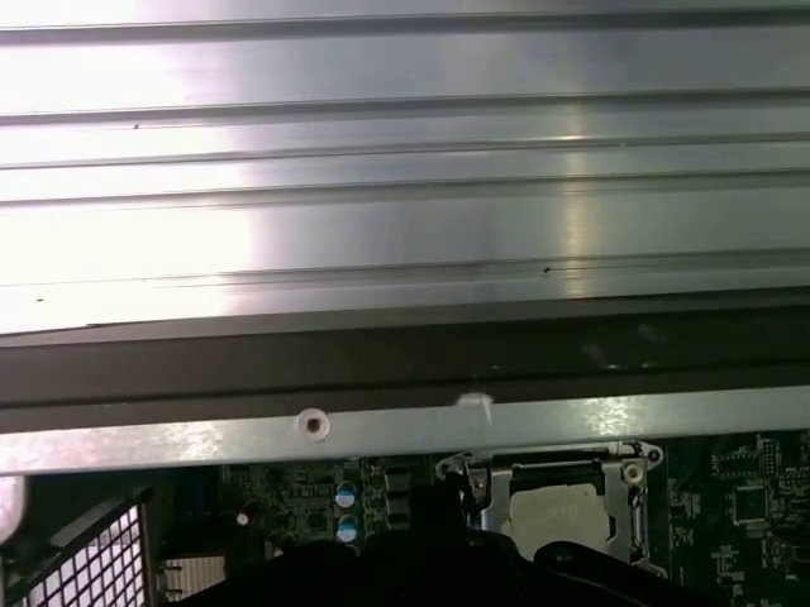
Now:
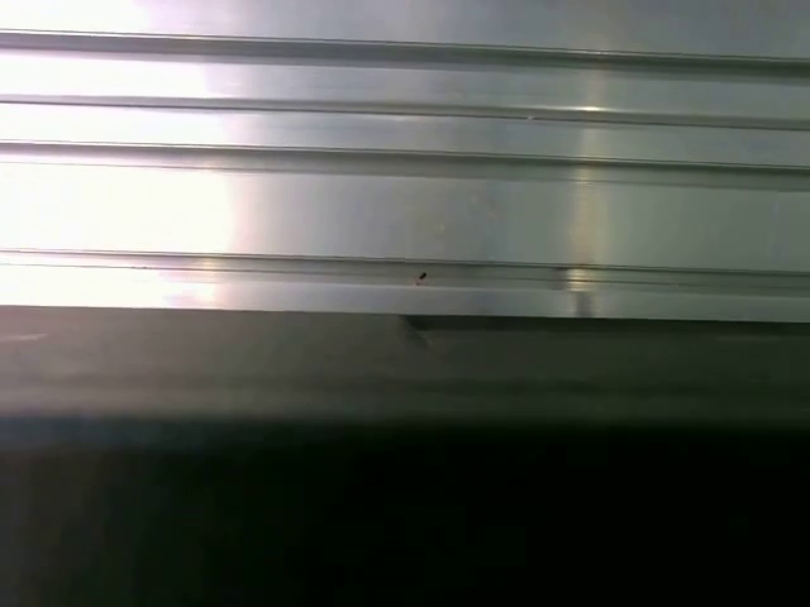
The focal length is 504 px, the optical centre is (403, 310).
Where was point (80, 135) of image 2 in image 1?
[289, 182]
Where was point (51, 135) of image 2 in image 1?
[268, 184]
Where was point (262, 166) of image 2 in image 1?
[426, 195]
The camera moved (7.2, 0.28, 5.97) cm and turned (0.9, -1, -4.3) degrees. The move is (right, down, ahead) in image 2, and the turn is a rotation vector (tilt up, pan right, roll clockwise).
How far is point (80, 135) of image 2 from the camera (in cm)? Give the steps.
In image 1: (289, 182)
Lens distortion: small
Corrected for the turn = (289, 182) rotated by (-0.9, 1, 4.3) degrees = (308, 183)
Disparity in x = 308 - 80 = 228 px
Pixels from centre = 308 - 403 = -95 px
Depth = (focal length · move right - pixels from centre · move ahead) / disparity = (504 · 7.2 - (-95) · 5.97) / 228 = (3628.8 - (-567.15)) / 228 = 4195.95 / 228 = 18.4 cm
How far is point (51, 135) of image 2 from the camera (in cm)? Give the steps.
In image 1: (268, 184)
Lens distortion: small
Corrected for the turn = (268, 184) rotated by (-0.9, 1, 4.3) degrees = (287, 184)
Disparity in x = 287 - 51 = 236 px
Pixels from centre = 287 - 403 = -116 px
Depth = (focal length · move right - pixels from centre · move ahead) / disparity = (504 · 7.2 - (-116) · 5.97) / 236 = (3628.8 - (-692.52)) / 236 = 4321.32 / 236 = 18.3 cm
